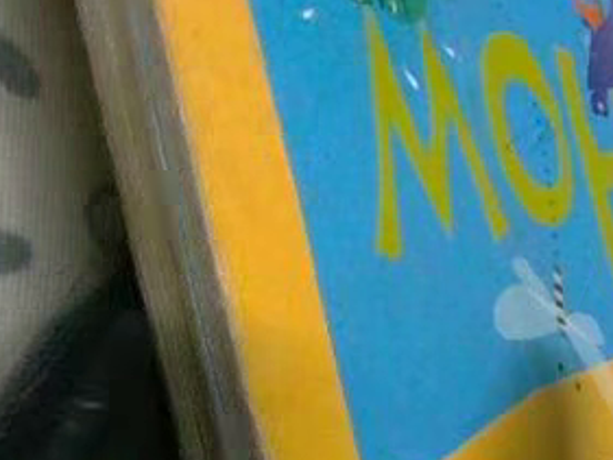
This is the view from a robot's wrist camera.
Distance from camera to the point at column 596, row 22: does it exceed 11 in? Nope
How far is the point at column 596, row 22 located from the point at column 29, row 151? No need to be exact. 5 in
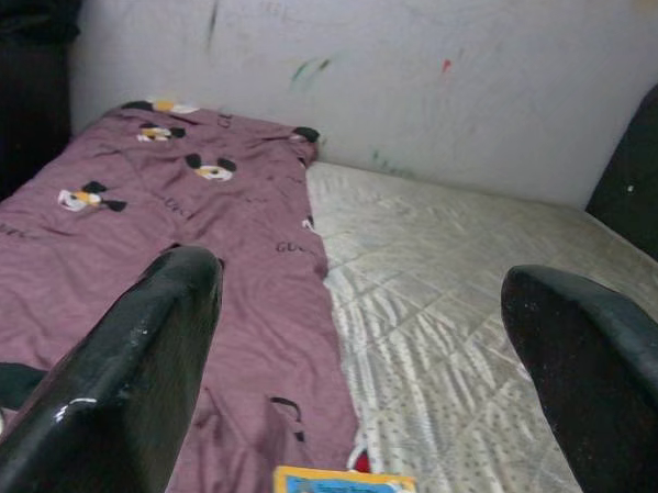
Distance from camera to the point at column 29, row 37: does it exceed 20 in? Yep
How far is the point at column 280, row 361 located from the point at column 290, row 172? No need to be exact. 30 in
